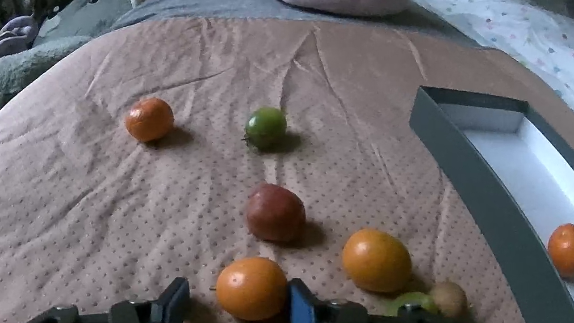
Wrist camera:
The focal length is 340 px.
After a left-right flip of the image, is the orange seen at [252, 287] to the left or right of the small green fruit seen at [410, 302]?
right
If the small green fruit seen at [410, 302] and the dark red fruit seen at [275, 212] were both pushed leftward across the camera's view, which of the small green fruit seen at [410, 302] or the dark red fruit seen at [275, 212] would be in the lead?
the dark red fruit
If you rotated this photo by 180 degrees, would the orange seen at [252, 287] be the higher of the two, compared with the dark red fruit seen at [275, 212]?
yes
